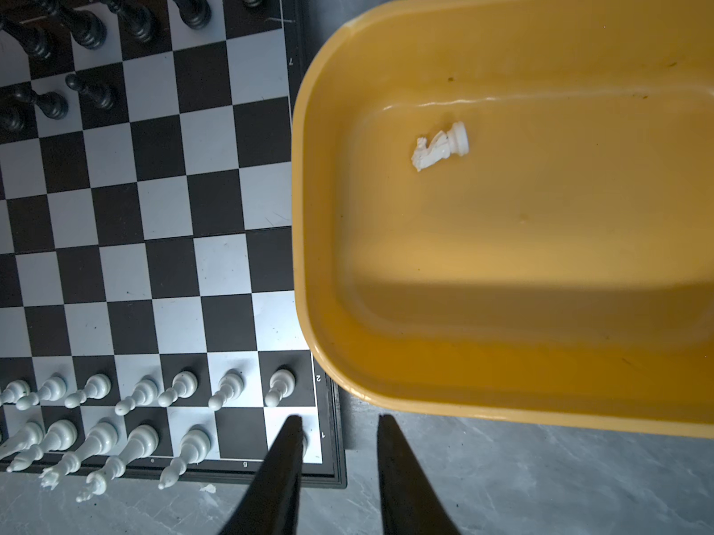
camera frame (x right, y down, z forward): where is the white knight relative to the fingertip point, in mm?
[58, -110, 79]
